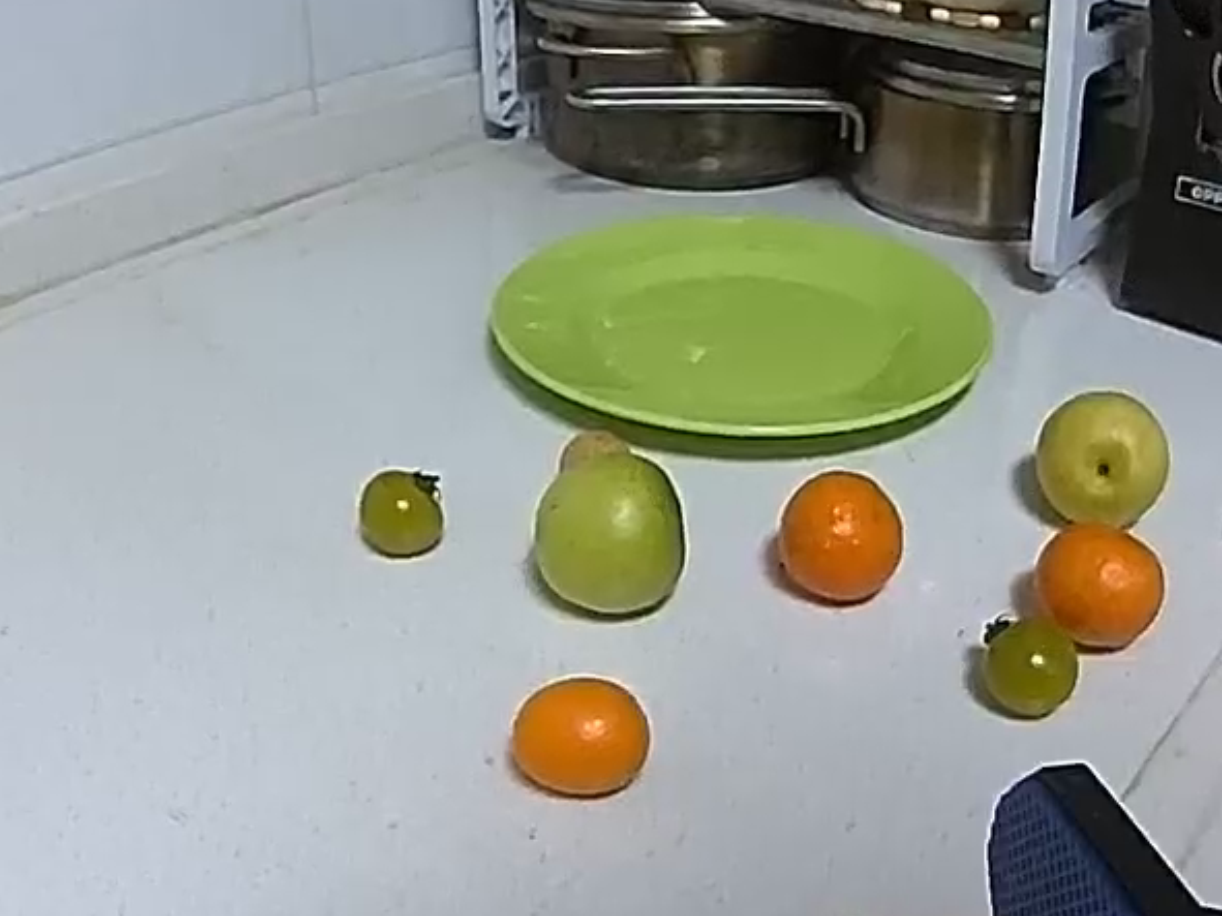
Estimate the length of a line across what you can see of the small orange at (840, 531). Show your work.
Real span ≈ 4.1 cm
Opposite edges: (840, 472), (840, 602)
Apparent span = 602 - 472 = 130 px
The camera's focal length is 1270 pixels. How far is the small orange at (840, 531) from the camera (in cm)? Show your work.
Distance = focal length · real span / apparent span = 1270 · 4.1 / 130 = 40.1 cm
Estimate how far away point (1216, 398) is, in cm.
49.5
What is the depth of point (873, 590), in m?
0.391
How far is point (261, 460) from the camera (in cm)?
50.0
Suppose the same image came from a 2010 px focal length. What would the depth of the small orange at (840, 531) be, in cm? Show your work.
Distance = focal length · real span / apparent span = 2010 · 4.1 / 130 = 63.4 cm
